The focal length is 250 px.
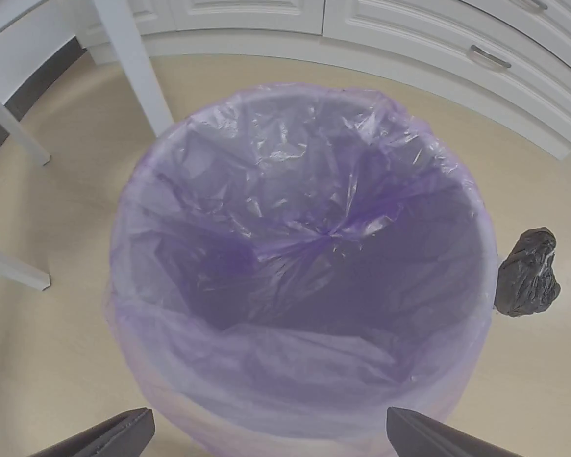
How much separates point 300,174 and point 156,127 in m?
0.188

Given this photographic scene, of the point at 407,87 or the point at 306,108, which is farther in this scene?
the point at 407,87

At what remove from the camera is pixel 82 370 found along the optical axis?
0.923 ft

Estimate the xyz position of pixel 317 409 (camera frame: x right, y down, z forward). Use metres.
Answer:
(0.015, 0.077, 0.092)

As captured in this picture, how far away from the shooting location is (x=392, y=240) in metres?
0.196

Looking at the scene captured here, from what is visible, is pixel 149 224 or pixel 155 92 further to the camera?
pixel 155 92

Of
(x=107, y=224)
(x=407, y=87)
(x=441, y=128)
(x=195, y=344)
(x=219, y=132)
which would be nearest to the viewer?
(x=195, y=344)

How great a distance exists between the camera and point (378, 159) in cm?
19.0

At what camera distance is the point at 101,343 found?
30.6cm

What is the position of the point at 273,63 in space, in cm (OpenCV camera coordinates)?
(-2.7, -45.6, 66.4)

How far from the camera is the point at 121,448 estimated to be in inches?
1.87

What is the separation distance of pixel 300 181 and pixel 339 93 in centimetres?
7.3

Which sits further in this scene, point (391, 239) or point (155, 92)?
point (155, 92)

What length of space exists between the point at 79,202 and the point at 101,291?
8.69 inches

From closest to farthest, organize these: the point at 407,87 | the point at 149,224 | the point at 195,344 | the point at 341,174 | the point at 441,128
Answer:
the point at 195,344, the point at 149,224, the point at 341,174, the point at 441,128, the point at 407,87

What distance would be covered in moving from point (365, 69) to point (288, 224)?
0.640 m

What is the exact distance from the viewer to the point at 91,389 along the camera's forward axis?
0.882ft

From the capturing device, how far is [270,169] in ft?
0.675

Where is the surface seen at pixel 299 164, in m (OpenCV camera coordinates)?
(0.011, -0.051, 0.204)

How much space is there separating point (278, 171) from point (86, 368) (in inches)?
15.82

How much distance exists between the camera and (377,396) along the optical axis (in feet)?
0.318

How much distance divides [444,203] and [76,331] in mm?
507

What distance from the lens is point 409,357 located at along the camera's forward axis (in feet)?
0.375
